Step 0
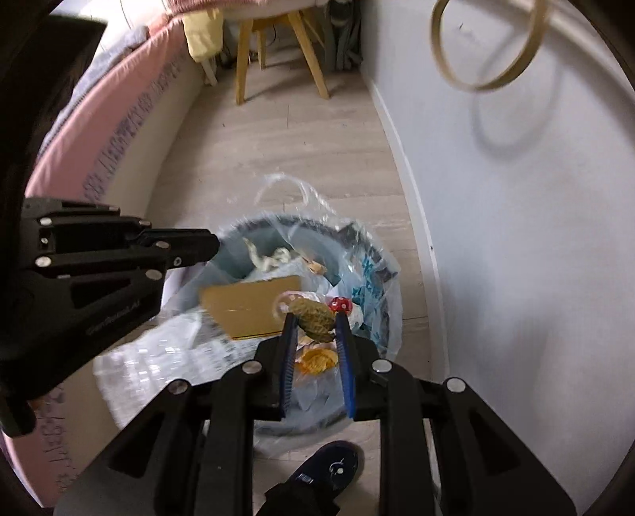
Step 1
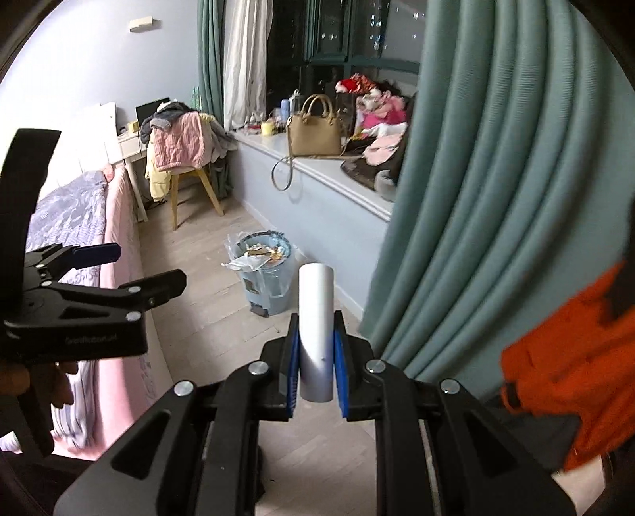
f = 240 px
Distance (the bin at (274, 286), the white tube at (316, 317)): 0.84 m.
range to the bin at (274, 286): 0.92 m.
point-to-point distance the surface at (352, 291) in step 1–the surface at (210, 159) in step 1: 1.26 m.
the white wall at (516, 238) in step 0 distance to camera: 0.23 m.
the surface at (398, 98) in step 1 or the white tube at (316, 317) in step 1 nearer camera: The white tube at (316, 317) in step 1.
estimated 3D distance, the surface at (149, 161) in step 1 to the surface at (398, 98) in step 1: 1.53 m.
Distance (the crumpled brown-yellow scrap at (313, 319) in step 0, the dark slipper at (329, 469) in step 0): 0.48 m.
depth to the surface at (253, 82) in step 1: 1.32 m.
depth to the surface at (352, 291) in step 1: 1.09 m.
